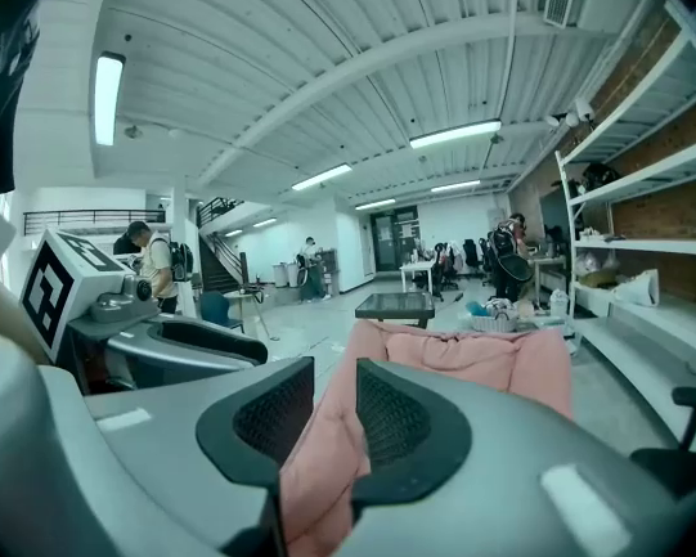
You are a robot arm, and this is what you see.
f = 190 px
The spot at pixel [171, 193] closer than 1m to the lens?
no
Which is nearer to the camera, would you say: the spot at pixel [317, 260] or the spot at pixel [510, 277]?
spot at pixel [510, 277]
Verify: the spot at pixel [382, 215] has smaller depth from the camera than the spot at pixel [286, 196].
no
